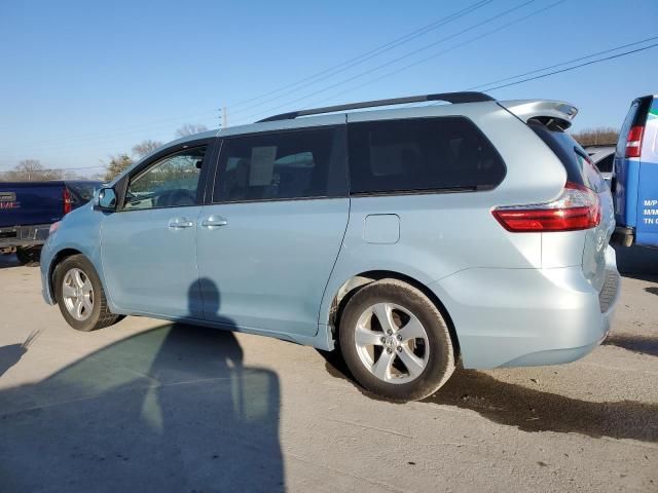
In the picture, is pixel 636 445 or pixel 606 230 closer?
pixel 636 445

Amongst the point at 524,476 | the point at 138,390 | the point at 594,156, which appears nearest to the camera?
the point at 524,476

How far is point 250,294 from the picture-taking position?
3.75m

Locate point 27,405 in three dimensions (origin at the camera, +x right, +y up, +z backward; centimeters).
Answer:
(-201, -106, -341)

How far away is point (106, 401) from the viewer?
3.43 metres

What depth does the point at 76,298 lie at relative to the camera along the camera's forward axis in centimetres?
499

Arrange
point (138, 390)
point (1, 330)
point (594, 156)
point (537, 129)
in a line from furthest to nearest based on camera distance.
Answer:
point (594, 156) > point (1, 330) > point (138, 390) > point (537, 129)

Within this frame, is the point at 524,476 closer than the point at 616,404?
Yes

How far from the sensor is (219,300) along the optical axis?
12.9 feet

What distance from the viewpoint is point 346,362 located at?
3.48 metres

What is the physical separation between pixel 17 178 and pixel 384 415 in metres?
54.6

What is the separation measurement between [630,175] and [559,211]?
12.8 ft

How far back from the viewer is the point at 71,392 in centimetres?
360

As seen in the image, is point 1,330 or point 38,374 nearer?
point 38,374

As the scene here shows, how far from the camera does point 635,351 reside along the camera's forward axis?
414 centimetres

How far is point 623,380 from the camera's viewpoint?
11.8 feet

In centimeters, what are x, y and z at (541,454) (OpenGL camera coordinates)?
(111, -109, -268)

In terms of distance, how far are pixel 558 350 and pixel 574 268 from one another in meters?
0.47

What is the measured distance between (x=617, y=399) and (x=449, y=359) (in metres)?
1.17

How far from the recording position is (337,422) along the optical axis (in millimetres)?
3084

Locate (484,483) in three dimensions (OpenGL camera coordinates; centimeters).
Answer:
(74, -113, -244)

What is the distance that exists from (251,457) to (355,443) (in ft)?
1.88

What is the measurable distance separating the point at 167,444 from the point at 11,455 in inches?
32.7
